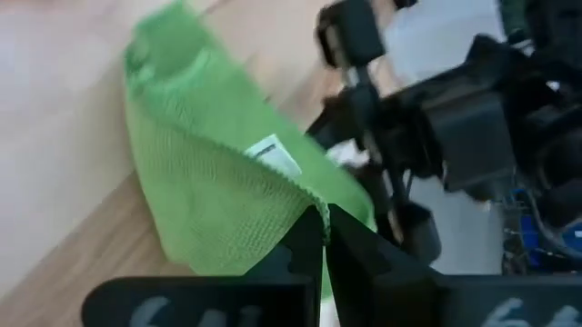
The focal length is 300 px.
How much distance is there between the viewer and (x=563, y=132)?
17.1cm

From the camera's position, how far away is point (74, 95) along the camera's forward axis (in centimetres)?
14.2

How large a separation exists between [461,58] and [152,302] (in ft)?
1.541

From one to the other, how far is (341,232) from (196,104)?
130mm

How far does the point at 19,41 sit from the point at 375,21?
180mm

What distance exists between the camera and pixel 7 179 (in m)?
0.120

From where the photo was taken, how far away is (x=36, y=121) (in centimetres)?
13.0

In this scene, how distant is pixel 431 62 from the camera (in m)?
0.423

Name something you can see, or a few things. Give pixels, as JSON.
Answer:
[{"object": "cloth", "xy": [218, 182]}, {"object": "small white label", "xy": [274, 156]}]

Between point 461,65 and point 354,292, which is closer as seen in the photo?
point 354,292

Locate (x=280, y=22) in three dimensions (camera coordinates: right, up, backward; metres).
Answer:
(-0.012, 0.132, -0.268)

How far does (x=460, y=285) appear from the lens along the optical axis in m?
0.034

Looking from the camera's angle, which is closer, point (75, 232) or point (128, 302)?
point (128, 302)

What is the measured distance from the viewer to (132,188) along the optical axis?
0.154 meters

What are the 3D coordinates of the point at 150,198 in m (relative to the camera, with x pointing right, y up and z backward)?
(-0.074, -0.016, -0.151)

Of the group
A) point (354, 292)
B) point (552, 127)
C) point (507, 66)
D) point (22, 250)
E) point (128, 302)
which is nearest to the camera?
point (128, 302)

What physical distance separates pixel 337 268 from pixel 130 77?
143 millimetres

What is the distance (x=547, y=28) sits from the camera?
18.0 cm
